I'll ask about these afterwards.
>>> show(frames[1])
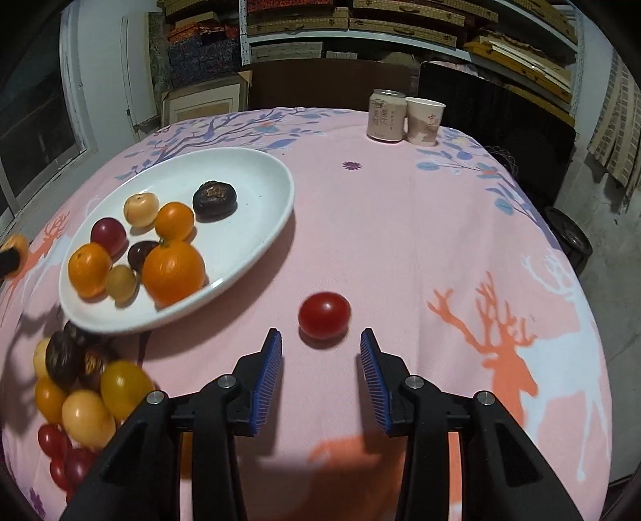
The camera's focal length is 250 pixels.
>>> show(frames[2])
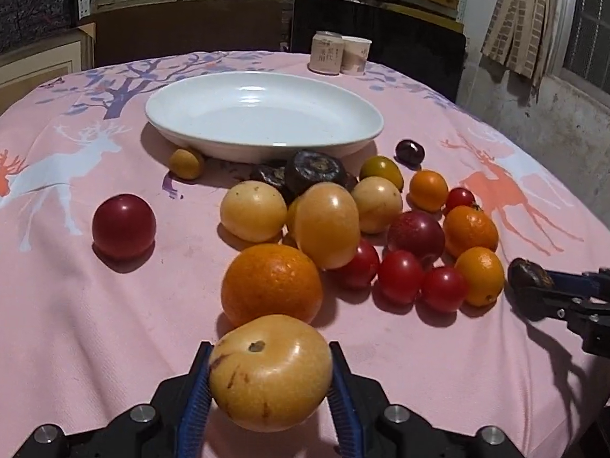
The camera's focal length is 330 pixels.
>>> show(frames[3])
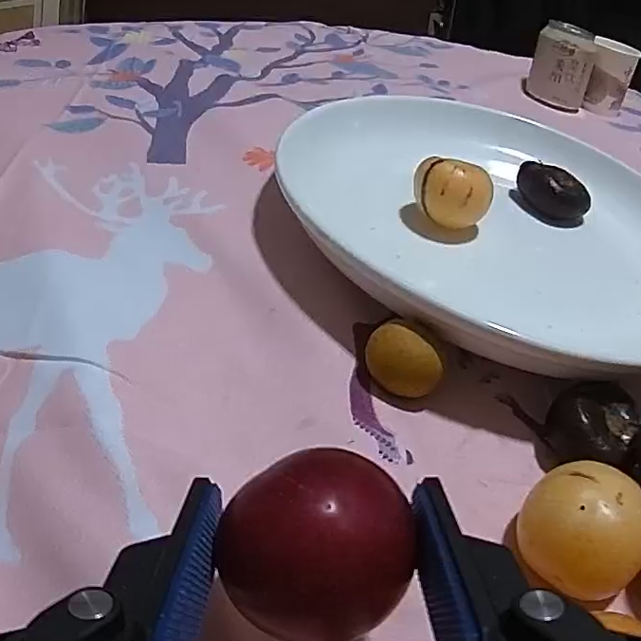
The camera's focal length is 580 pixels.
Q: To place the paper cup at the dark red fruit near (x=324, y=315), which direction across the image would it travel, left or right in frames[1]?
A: left
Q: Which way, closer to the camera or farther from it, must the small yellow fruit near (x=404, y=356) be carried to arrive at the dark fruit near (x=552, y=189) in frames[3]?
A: farther
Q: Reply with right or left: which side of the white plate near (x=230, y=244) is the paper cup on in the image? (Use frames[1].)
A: right
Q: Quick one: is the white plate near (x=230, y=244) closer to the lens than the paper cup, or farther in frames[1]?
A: closer
